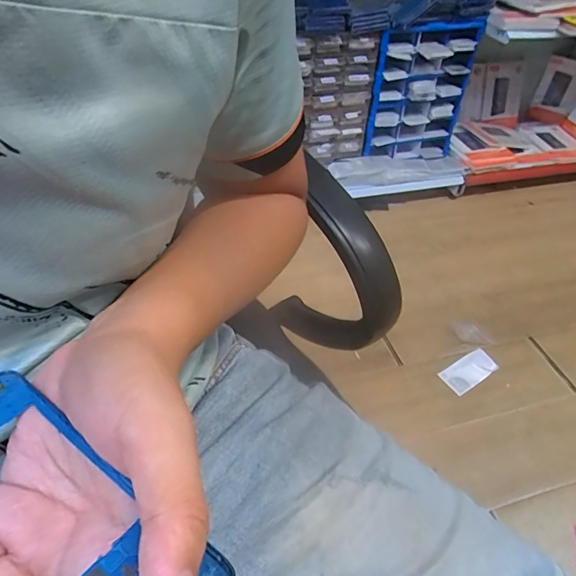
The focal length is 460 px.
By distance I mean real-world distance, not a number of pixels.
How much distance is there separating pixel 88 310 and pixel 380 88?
144.1cm

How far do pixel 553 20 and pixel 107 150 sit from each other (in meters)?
1.934

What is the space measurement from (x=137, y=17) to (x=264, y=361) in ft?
1.052

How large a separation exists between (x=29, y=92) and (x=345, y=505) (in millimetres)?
332

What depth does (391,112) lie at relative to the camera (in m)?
1.608

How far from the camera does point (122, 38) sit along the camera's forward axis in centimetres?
20.1

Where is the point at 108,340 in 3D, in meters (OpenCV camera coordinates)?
(-0.078, 0.023, 0.199)

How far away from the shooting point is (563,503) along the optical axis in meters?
0.970

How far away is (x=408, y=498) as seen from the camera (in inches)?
14.46

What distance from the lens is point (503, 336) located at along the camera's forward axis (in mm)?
1261

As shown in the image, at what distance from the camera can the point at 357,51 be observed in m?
1.452

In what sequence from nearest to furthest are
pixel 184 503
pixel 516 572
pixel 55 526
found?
pixel 184 503 < pixel 55 526 < pixel 516 572

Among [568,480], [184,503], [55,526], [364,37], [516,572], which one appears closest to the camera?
[184,503]

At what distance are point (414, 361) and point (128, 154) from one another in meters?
1.107

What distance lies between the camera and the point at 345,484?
1.173 ft

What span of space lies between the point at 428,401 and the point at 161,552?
108.2 centimetres

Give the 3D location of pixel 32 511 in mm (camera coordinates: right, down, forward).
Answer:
(-106, 92, 188)

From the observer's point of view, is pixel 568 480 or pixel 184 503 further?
pixel 568 480

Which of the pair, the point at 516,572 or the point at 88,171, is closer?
the point at 88,171

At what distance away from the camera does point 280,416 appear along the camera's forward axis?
0.387 metres

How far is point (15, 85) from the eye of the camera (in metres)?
0.184

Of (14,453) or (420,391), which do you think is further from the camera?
(420,391)

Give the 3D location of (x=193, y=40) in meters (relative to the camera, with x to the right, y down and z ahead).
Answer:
(-0.044, -0.116, 0.215)
